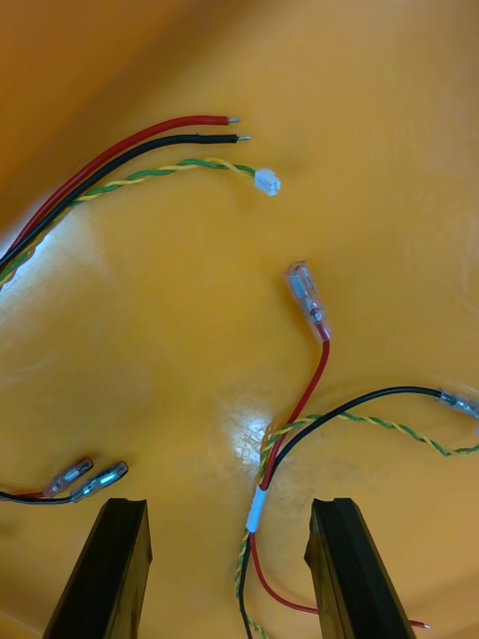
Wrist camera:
(1) What's the depth of point (168,441) in this frame? Answer in a sentence.
Solution: The distance from the camera to point (168,441) is 5.3 in.
(2) At what distance from the camera does point (239,595) appear? Answer in a sentence.
Solution: In camera coordinates, point (239,595) has a depth of 6.7 in.
(3) Which is more close to camera, point (38,437) or point (167,626)? Answer in a sentence.
Solution: Checking point (38,437) against point (167,626), the one with less depth is point (38,437).
(4) Looking at this photo, would you say point (402,216) is nearer to the camera than point (455,511)?
Solution: Yes.
